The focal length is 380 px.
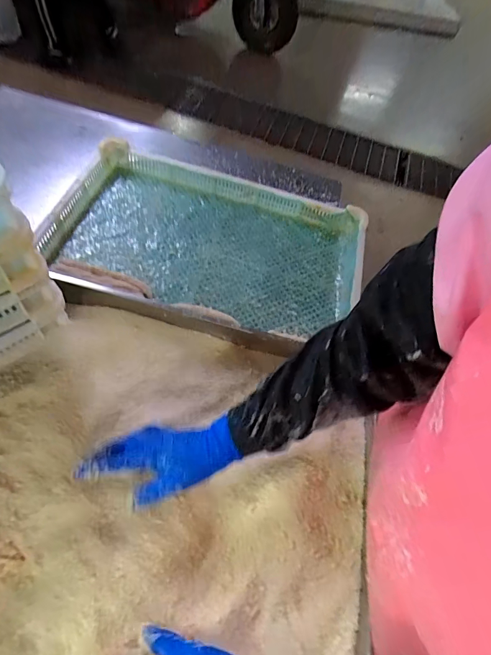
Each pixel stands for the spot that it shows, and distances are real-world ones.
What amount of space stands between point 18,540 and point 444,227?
0.55m

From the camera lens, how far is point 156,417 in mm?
558

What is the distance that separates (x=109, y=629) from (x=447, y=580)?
1.165 ft

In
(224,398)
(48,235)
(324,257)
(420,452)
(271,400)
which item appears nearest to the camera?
(420,452)

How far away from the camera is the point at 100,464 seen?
445 millimetres

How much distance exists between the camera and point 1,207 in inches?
13.89

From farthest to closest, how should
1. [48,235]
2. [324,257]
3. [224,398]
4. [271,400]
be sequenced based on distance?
[324,257], [48,235], [224,398], [271,400]

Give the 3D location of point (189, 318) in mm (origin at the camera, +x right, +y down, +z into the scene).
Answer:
(-88, -14, 593)

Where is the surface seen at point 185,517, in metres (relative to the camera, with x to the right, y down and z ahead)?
(-0.075, 0.238, 0.472)

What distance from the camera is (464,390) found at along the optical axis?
0.842 ft

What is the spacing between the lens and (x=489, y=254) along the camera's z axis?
0.24 meters

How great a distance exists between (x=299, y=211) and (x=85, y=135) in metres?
0.61

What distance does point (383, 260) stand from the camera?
2.63 meters

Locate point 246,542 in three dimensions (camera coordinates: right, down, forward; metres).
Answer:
(0.001, 0.270, 0.475)

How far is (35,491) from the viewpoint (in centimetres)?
45.6

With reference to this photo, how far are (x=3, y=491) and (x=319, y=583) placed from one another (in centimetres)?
38.7

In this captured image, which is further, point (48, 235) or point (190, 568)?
point (48, 235)

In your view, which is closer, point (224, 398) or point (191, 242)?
point (224, 398)

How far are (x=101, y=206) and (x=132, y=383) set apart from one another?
42.4 centimetres

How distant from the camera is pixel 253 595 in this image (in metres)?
0.44

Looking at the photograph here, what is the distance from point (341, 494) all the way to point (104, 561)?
0.30 m

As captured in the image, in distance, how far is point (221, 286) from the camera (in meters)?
0.71

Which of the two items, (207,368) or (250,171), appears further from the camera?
(250,171)
